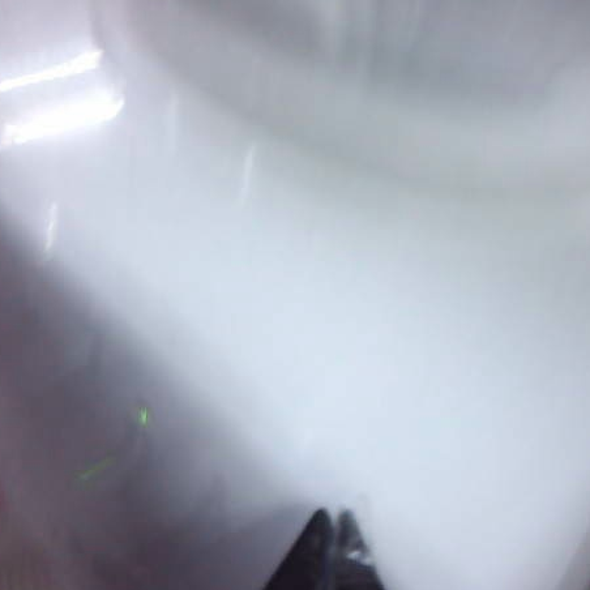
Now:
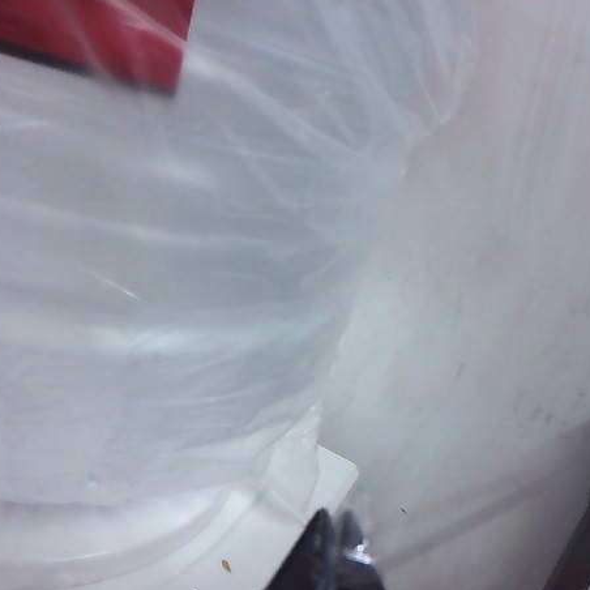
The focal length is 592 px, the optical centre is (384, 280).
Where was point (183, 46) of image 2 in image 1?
out of view
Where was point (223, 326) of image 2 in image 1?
out of view
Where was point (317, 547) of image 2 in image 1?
on the gripper
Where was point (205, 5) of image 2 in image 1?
out of view
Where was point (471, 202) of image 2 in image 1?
out of view
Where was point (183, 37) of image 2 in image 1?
out of view
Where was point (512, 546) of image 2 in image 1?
out of view
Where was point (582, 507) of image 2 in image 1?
out of view
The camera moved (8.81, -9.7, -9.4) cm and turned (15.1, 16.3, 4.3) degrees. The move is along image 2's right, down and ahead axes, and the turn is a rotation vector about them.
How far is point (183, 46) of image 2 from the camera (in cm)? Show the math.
In image 1: out of view, so can't triangulate
Depth by eye ≈ 15.8 cm
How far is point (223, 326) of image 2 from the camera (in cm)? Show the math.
In image 1: out of view, so can't triangulate
Depth by eye ≈ 20.6 cm
